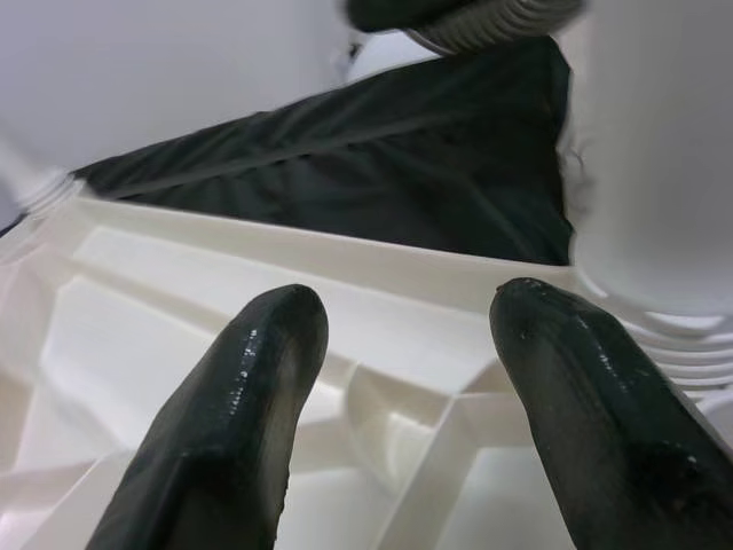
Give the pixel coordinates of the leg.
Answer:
(654, 136)

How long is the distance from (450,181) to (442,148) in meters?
0.044

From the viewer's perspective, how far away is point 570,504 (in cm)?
7.1

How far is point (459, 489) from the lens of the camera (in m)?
0.139

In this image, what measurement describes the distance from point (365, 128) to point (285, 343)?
33.2cm

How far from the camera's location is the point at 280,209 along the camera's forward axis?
1.094 feet

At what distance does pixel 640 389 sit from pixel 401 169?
0.269 meters

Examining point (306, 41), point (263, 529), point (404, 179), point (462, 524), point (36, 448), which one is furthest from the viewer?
point (306, 41)

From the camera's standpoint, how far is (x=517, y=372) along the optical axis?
0.092 meters

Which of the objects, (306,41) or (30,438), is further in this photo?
(306,41)

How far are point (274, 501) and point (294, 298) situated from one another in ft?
0.119

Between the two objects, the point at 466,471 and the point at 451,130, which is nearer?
the point at 466,471

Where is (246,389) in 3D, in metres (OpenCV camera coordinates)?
(-0.016, 0.015, 0.063)

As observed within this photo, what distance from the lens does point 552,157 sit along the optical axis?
0.854ft

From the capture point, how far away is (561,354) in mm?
70

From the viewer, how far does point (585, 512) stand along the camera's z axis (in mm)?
68

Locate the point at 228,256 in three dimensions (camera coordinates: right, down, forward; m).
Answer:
(-0.075, -0.012, 0.248)

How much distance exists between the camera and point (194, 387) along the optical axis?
0.064 meters
